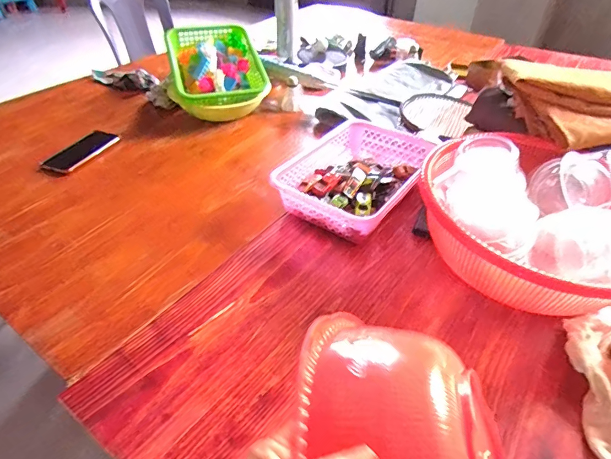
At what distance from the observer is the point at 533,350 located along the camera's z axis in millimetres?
542

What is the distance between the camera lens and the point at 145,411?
18.81 inches

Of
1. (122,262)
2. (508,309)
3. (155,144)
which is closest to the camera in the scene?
(508,309)

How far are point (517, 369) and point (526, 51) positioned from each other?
4.617 ft

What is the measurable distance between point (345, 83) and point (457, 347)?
37.67 inches

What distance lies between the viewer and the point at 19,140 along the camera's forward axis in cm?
94.8

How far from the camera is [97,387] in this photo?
0.504 metres

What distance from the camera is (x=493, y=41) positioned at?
1.599m

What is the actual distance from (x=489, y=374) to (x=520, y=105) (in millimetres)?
495

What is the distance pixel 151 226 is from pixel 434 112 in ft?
2.482

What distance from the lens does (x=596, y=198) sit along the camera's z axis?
59.9 cm

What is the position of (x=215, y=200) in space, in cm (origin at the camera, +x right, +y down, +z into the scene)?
(-17.2, -5.5, 78.6)

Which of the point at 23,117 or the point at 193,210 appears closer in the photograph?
the point at 193,210

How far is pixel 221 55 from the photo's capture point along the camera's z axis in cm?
106.5

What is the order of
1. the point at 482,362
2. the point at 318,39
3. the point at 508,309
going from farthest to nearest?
the point at 318,39
the point at 508,309
the point at 482,362

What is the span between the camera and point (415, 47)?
1.309 m

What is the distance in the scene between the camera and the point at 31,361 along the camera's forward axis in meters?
1.067

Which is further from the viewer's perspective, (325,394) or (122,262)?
(122,262)

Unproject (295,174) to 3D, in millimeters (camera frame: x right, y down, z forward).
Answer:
(-19, -104, 775)

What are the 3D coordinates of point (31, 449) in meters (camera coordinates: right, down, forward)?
(-0.692, 0.556, 1.042)

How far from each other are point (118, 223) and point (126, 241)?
0.177 ft

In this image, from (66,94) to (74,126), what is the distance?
0.816ft
